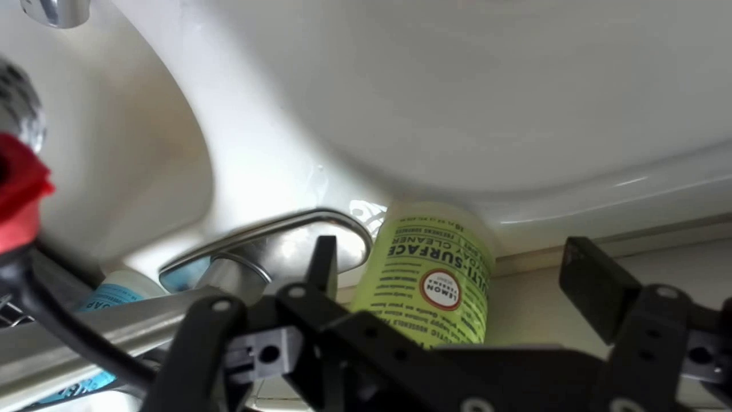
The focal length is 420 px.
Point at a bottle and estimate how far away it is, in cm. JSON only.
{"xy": [423, 285], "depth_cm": 19.6}
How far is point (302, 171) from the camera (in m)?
0.253
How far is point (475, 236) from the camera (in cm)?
23.2
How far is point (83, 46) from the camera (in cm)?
25.2
